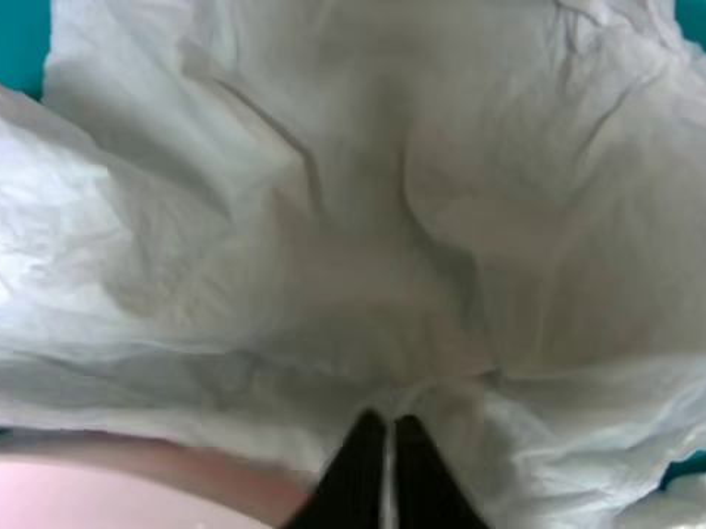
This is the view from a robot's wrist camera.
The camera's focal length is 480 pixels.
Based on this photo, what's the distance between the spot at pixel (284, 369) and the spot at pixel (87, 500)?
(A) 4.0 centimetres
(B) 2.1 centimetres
A
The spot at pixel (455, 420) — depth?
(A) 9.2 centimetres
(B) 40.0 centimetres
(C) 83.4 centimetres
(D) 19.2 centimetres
A
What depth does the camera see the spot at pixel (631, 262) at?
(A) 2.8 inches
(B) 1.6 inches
A
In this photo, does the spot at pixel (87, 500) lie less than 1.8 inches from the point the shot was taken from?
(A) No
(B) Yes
A
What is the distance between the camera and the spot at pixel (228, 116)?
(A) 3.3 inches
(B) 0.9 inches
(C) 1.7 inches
A
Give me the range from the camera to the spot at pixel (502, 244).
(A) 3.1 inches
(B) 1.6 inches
A
